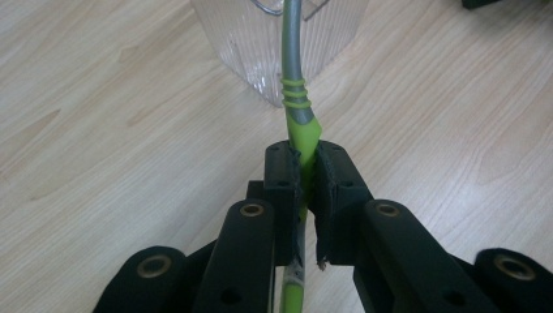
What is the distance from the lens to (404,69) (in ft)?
0.781

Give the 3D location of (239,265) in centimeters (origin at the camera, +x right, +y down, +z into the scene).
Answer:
(-0.7, 2.1, 5.6)

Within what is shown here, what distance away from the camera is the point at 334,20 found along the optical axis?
182 mm

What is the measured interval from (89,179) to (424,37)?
303 mm

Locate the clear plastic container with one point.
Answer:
(261,44)

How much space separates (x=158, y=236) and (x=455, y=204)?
21.8cm

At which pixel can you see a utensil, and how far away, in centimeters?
[300, 124], 9.7 centimeters

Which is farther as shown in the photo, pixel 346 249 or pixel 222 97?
pixel 222 97

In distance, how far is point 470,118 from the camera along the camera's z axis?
22.4 centimetres

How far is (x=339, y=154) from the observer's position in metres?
0.098

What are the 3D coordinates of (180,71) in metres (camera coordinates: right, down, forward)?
(-0.083, -0.074, 0.244)

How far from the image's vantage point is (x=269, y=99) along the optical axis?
22.8 centimetres

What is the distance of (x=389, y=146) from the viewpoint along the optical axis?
21.9 centimetres

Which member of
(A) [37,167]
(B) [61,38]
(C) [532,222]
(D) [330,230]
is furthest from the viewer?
(B) [61,38]

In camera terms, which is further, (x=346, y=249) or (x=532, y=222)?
(x=532, y=222)

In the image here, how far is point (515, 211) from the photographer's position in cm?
20.2

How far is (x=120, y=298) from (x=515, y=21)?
343mm

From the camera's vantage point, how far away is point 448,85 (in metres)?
0.233

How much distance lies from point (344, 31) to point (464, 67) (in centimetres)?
11.1
